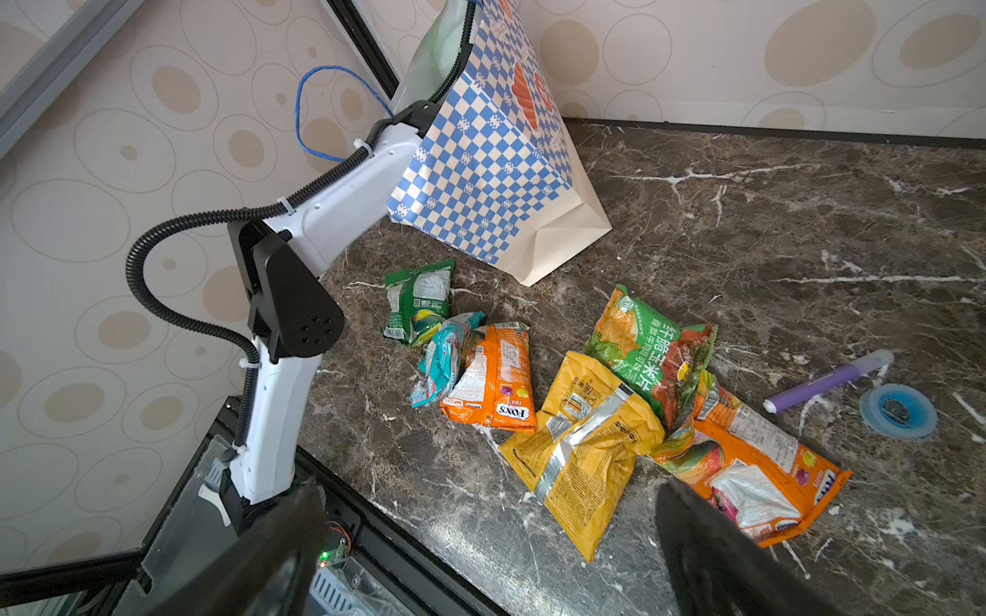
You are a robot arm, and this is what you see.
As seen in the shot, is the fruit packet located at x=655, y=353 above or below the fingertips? Above
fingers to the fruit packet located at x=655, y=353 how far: About 38.2 cm
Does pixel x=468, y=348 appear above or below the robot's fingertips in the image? Above
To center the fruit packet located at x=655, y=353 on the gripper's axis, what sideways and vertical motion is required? 19.8 cm to the right / 14.9 cm down
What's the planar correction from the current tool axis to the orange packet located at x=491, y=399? 0.3 cm to the left / 22.2 cm down
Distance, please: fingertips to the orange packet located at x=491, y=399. About 37.1 cm
